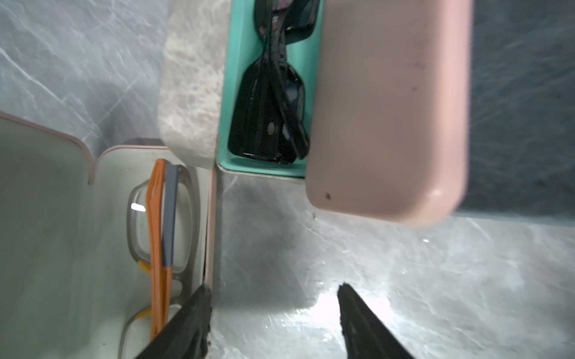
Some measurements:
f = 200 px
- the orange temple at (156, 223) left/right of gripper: left
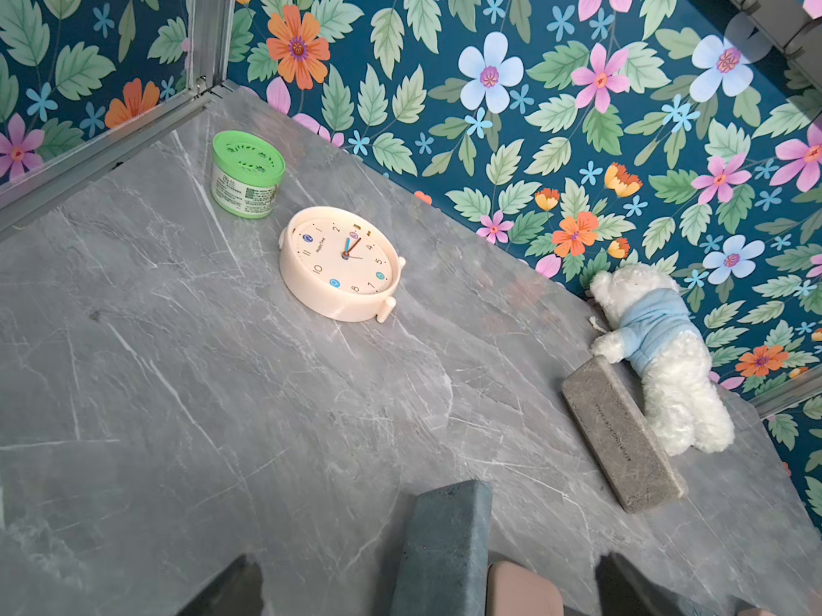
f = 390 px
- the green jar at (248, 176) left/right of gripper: left
